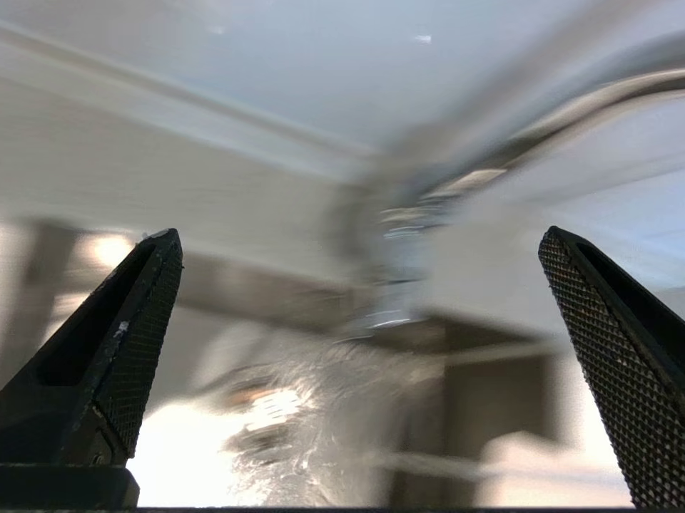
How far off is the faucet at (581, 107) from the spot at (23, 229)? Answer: 416 mm
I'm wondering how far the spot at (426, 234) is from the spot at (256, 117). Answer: 211 mm
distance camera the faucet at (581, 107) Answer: 349 mm
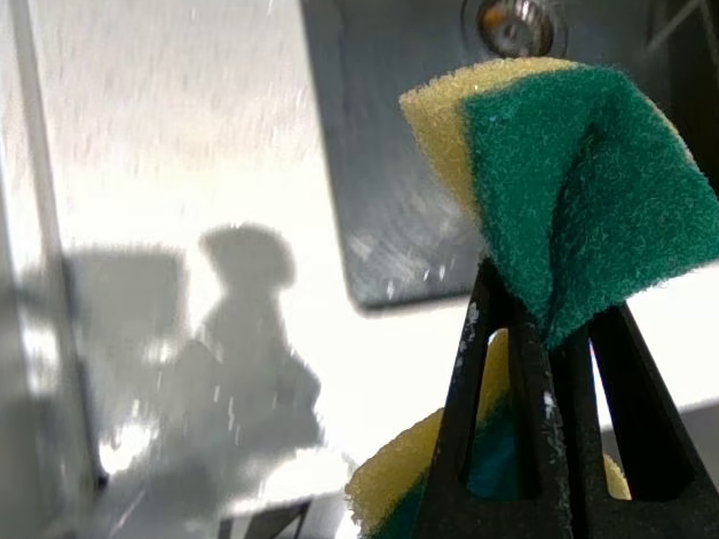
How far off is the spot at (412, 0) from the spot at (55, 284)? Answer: 472 mm
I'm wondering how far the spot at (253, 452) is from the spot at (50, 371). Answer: 120 mm
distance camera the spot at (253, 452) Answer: 458 mm
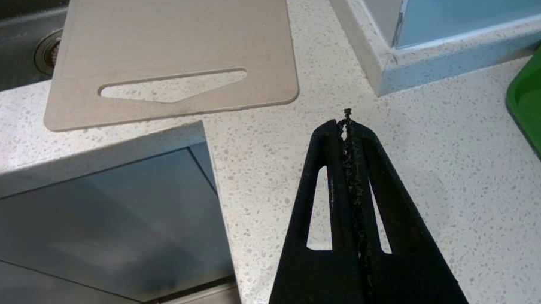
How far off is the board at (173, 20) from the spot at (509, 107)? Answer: 342 mm
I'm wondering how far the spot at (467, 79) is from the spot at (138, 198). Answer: 383 mm
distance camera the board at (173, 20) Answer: 413 mm
